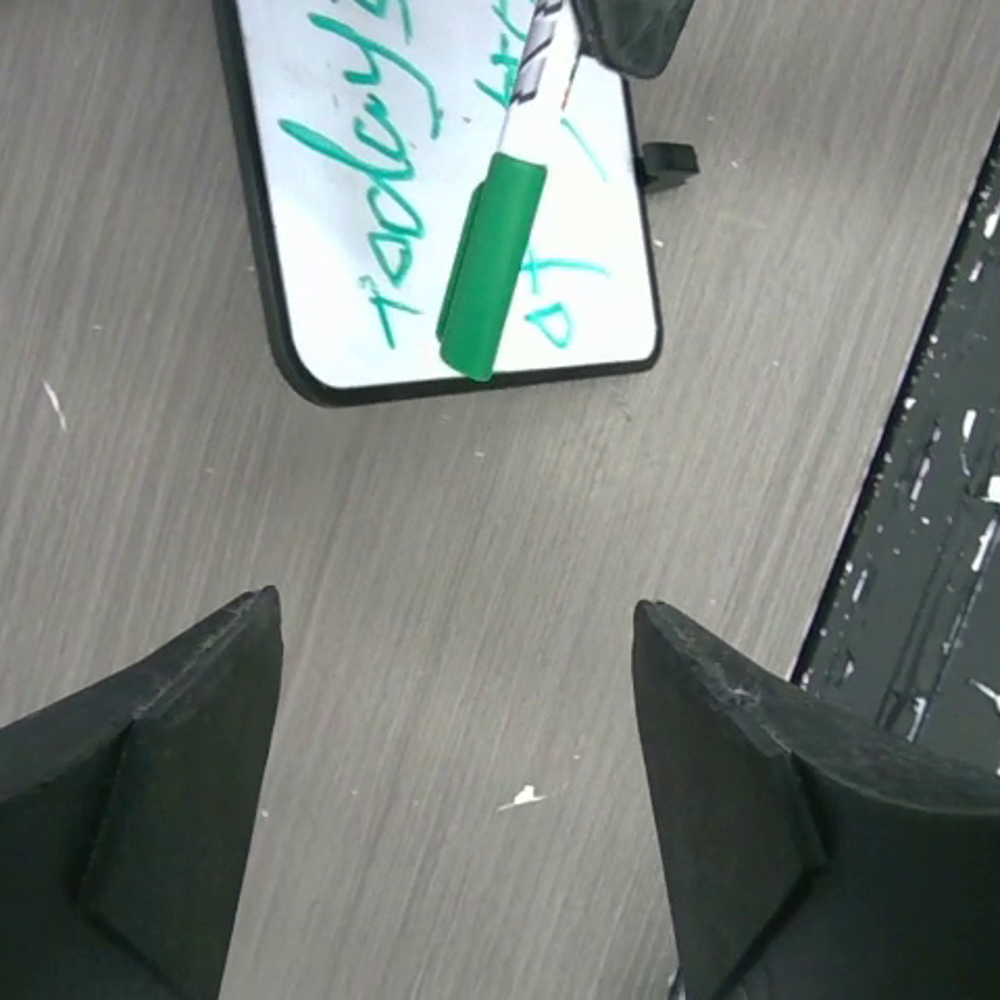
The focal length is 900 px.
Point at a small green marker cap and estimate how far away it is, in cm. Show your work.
Pixel: (509, 196)
Opposite edges: (458, 371), (516, 160)
Span in pixels = sqrt((516 - 458)^2 + (371 - 160)^2) = 219 px
True span ≈ 4.0 cm
Depth = focal length * true span / span in pixels = 900 * 4.0 / 219 = 16.4 cm
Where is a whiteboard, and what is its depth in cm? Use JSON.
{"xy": [373, 78], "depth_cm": 27.4}
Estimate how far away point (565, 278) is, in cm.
34.3
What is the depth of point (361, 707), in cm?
43.4
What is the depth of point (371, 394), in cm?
26.6
